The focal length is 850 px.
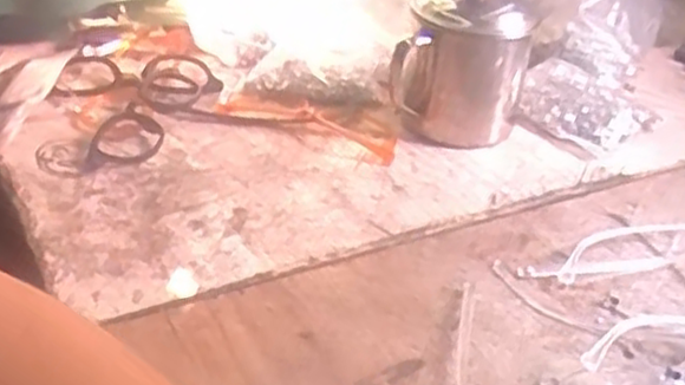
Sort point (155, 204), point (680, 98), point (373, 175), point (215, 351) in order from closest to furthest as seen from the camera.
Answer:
point (215, 351), point (155, 204), point (373, 175), point (680, 98)

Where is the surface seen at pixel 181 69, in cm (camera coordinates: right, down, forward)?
(-13.8, -10.4, 73.8)

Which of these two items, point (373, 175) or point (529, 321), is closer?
point (529, 321)

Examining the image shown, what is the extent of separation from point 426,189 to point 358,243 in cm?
9.5

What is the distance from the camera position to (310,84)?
0.742 m

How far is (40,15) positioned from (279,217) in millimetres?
296

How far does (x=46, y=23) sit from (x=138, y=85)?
98 millimetres

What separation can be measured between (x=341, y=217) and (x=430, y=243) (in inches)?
2.55

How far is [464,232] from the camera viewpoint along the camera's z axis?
1.992 ft

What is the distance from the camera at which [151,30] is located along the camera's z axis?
2.609 feet

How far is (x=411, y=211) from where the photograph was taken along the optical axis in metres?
0.617

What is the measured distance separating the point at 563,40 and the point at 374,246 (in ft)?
1.191

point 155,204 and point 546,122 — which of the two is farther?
point 546,122

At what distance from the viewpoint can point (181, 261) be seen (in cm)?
53.9

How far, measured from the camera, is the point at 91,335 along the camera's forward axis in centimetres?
32.6

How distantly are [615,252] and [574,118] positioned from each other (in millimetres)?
176

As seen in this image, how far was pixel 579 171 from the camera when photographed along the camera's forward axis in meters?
0.690

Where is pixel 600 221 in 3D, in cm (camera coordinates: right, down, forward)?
(19.1, 2.2, 63.3)

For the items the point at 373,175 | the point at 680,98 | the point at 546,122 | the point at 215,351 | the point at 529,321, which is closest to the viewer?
the point at 215,351

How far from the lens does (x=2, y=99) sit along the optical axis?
2.049 ft

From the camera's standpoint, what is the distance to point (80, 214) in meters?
0.570

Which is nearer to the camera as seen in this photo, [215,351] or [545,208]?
[215,351]

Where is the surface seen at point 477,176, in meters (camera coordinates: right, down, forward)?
(0.105, -0.011, 0.665)
